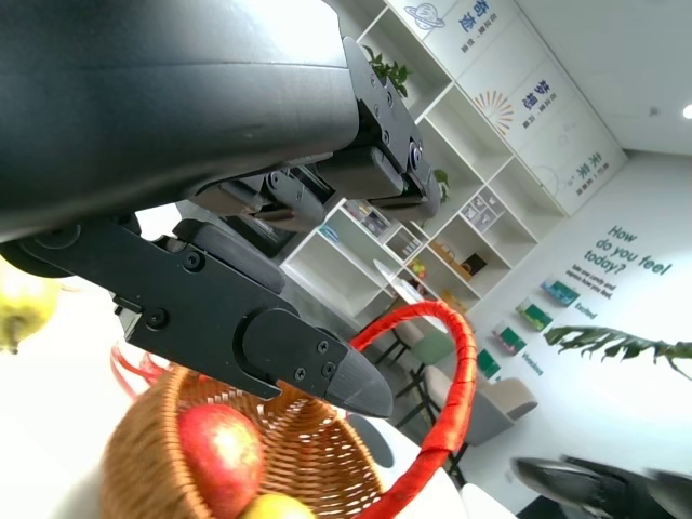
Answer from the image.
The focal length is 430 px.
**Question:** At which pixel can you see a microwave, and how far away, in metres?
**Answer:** not in the image

**Question:** Tell me the distance from the viewpoint to the green plant near <616, 346>. Round it.
**Answer:** approx. 1.7 m

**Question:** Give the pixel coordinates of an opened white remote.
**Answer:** not in view

